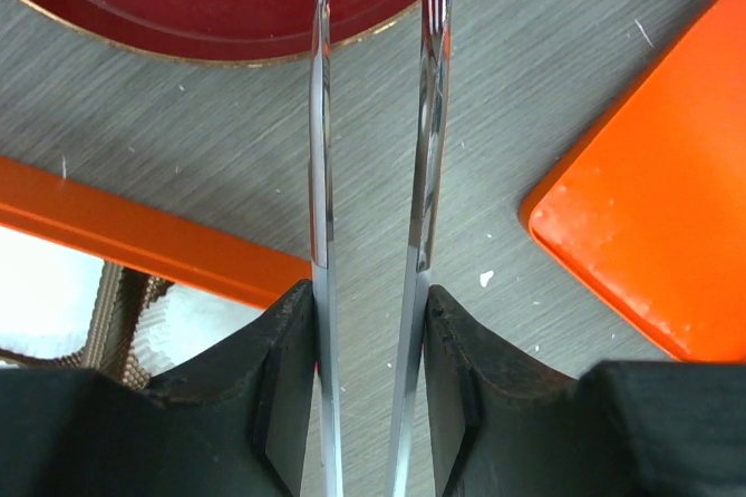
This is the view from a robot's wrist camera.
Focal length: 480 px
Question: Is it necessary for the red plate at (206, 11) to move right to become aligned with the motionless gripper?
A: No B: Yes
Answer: B

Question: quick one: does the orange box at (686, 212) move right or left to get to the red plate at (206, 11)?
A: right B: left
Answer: B

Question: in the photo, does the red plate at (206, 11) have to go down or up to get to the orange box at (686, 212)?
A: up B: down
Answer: B

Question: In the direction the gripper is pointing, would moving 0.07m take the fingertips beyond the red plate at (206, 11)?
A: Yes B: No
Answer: B

